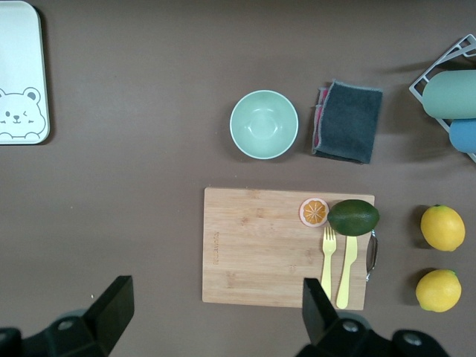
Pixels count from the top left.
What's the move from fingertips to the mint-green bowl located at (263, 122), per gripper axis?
Estimate: 6.0 centimeters right, 12.3 centimeters up and 39.9 centimeters forward.

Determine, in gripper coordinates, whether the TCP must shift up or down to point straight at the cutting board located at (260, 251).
To aim directly at the cutting board located at (260, 251), the end effector must shift, in its own frame, down.

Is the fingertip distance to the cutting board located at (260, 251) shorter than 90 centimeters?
Yes

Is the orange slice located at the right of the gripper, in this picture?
Yes

